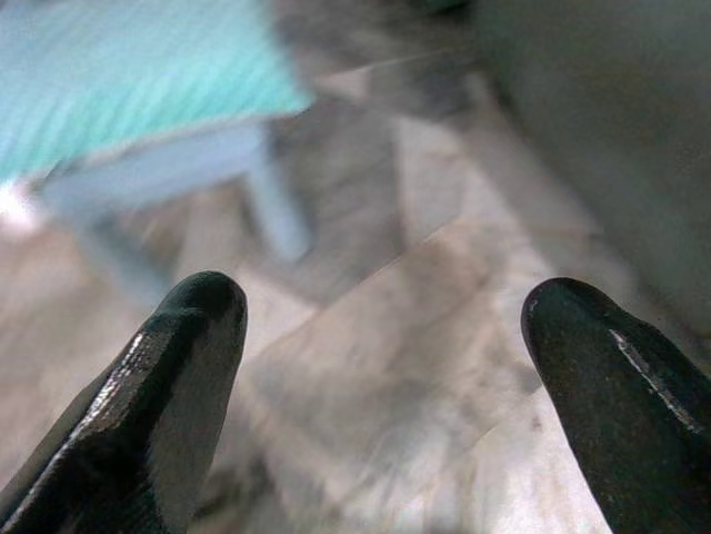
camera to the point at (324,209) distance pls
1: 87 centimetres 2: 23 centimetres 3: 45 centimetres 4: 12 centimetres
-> 1: 87 centimetres
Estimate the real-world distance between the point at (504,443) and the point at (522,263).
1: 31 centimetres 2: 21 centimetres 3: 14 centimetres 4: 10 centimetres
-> 1: 31 centimetres
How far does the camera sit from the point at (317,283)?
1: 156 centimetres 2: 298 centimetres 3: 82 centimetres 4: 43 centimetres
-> 3: 82 centimetres
